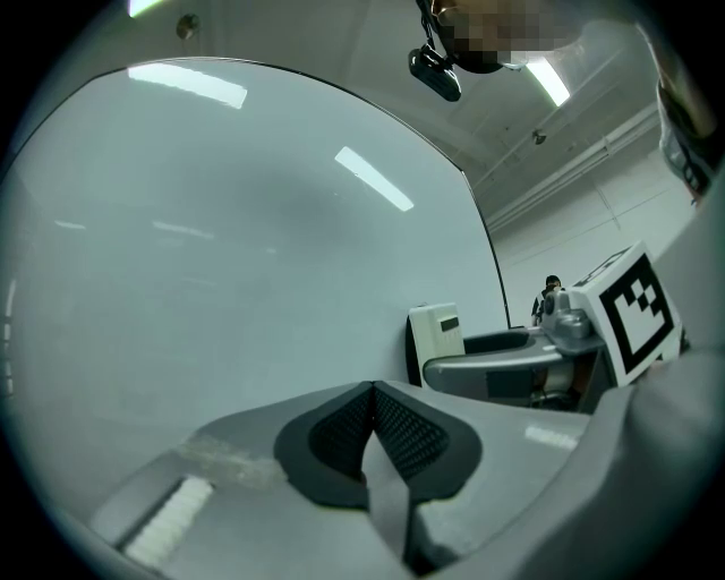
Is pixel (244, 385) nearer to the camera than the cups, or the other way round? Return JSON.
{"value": null}
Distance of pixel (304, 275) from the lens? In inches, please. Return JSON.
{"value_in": 5.8}
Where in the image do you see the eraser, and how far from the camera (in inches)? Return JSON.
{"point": [436, 341], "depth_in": 5.5}
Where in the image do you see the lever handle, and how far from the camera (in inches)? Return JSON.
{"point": null, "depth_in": null}
